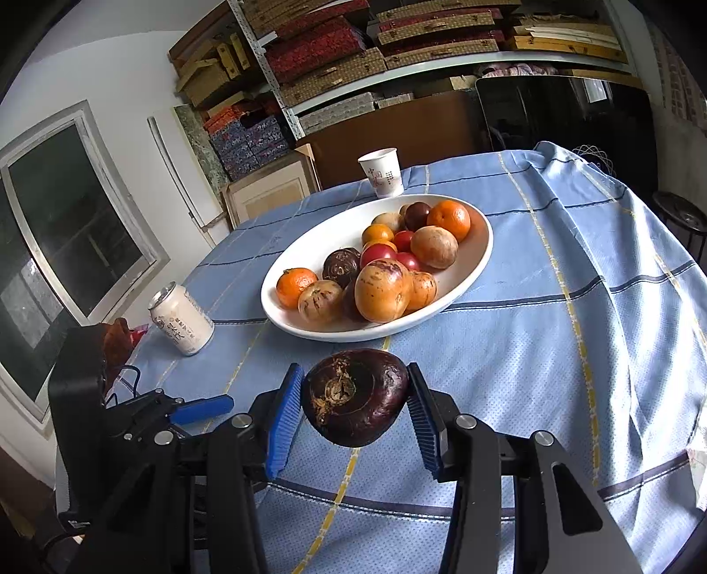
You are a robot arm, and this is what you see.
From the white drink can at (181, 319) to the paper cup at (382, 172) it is 39.4 cm.
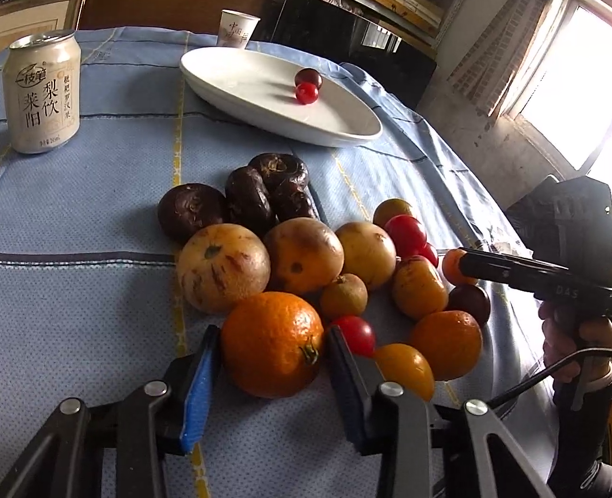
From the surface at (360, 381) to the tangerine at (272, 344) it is 3.4 cm.
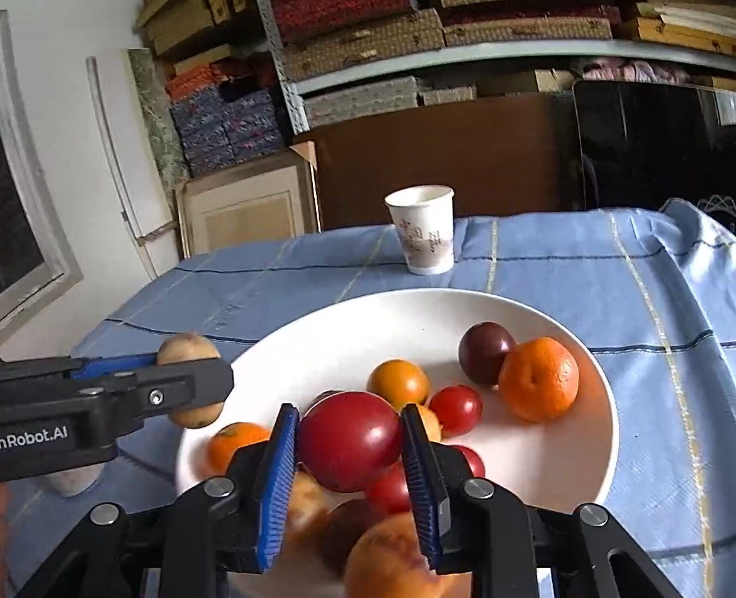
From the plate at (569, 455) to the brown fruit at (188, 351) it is 19.4 cm.
